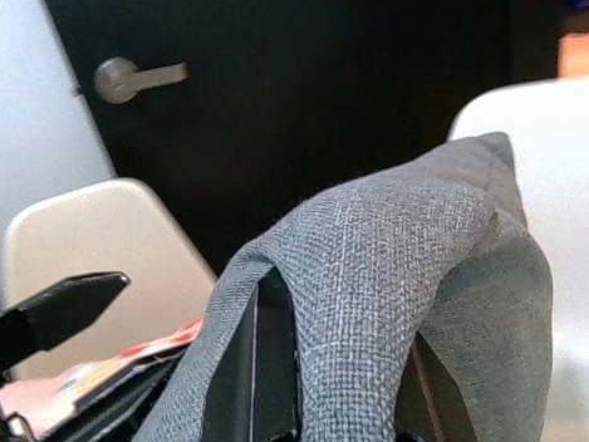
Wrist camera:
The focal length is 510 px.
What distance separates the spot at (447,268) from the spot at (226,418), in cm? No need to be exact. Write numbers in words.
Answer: Five centimetres.
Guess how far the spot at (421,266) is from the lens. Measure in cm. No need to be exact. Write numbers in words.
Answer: Nine centimetres.
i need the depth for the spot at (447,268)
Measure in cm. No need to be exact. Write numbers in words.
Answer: Nine centimetres.
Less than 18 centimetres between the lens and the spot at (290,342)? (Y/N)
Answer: Y.
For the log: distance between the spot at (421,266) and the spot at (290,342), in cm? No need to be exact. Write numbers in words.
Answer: Three centimetres.
